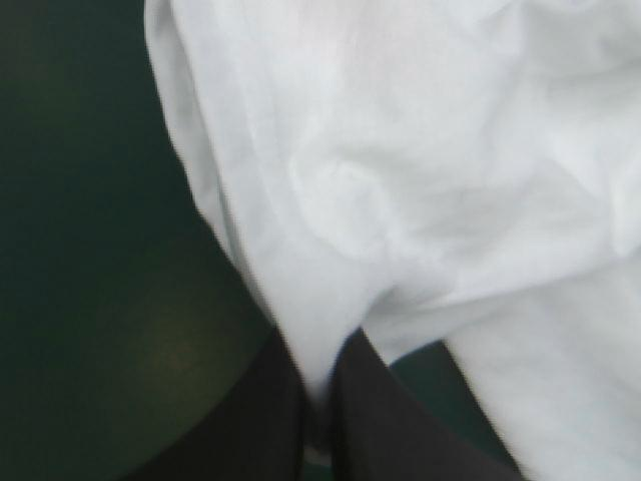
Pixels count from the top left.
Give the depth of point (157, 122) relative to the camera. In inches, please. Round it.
8 inches.
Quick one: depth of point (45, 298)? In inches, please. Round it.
8 inches.
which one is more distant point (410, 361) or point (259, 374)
Point (410, 361).
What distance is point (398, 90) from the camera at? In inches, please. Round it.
7 inches.
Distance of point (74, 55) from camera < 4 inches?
No.
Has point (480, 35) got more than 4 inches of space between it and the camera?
Yes.
